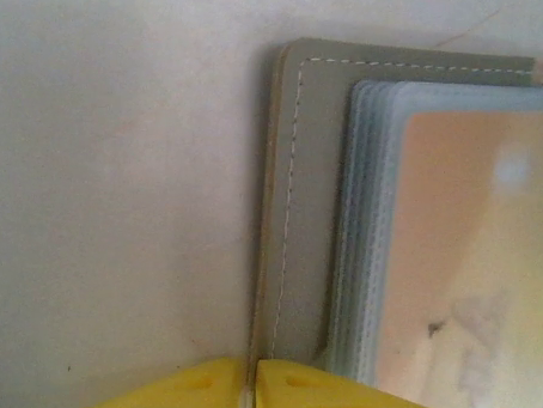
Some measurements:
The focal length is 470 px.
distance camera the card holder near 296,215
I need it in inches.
3.4 inches or so.
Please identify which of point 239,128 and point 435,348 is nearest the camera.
That would be point 239,128.
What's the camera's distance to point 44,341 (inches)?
I'd say 2.8 inches.
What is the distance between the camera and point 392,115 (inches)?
It's about 3.1 inches away.
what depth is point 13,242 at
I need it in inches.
Looks like 2.6 inches.
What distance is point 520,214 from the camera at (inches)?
Depth: 3.9 inches.
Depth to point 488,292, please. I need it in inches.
Close to 4.0 inches.
